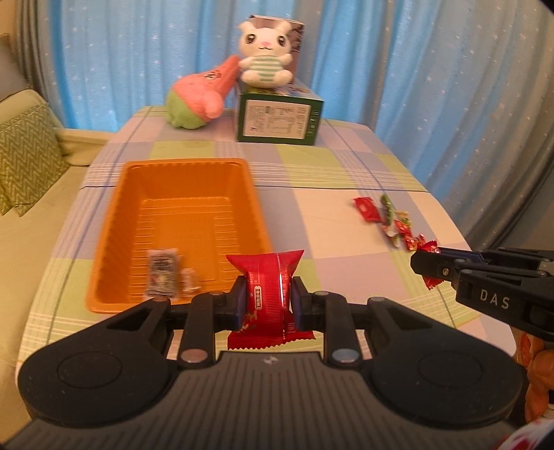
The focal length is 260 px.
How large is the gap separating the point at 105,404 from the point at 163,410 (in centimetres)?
1.4

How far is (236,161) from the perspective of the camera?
431 mm

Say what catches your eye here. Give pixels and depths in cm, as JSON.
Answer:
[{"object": "red snack packet", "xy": [265, 277], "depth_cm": 14.3}, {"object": "orange tray", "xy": [114, 215], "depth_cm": 30.2}, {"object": "little pale sweet", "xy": [189, 279], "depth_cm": 31.1}, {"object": "checked counter", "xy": [312, 215], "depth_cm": 45.8}, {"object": "dark wrapped snack", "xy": [161, 272], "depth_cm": 30.0}]

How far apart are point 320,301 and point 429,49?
1.027 m

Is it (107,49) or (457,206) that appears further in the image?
(457,206)

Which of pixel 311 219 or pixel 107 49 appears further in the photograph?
pixel 107 49

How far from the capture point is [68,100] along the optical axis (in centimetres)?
92.8

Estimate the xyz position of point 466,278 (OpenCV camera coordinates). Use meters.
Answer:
(0.112, 0.034, 0.113)

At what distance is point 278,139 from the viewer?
2.046ft

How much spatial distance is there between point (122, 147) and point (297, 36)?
531 millimetres

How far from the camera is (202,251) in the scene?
1.190ft

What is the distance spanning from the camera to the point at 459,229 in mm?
1082

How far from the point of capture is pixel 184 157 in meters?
0.531

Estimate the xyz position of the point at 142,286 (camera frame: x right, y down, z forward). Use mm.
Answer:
(-168, 89, 302)

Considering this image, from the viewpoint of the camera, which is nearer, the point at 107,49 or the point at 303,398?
the point at 303,398

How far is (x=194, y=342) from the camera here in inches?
2.59

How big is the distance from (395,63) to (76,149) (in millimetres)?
1408

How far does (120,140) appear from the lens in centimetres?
55.4
